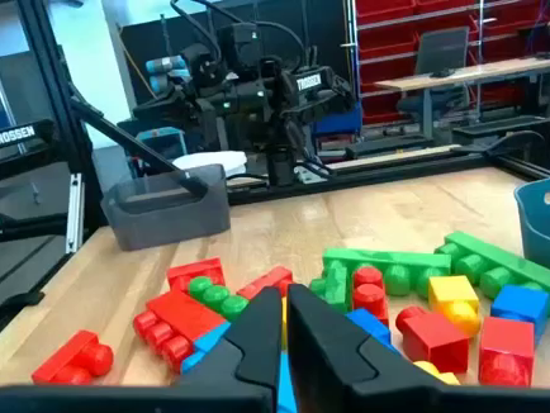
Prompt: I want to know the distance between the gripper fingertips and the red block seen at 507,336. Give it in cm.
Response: Estimated at 25cm.

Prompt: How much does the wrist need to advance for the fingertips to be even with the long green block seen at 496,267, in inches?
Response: The long green block seen at 496,267: 10in.

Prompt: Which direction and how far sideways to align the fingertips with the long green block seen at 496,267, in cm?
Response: It comes to 22cm right.

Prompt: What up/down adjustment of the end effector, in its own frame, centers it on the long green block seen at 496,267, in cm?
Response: Move 11cm down.

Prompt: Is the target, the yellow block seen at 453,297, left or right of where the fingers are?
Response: I'd say right.

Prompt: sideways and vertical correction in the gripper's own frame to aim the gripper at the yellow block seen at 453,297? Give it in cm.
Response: You'd move 16cm right and 11cm down.

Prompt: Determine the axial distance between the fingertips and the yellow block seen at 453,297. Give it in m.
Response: 0.20m along the approach axis.

